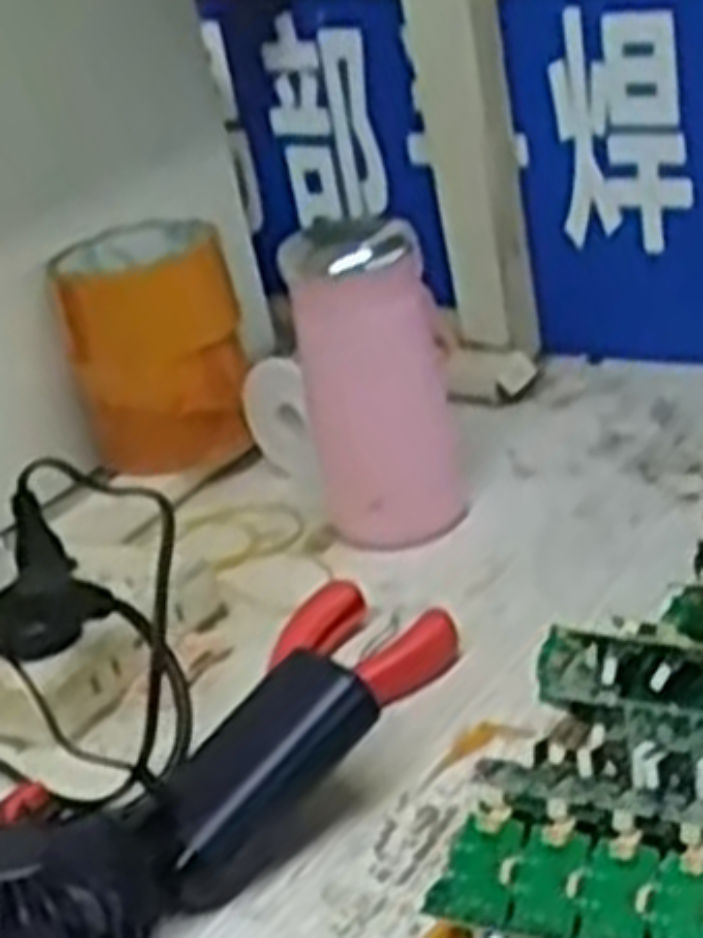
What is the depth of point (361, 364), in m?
0.707
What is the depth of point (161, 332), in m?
0.774
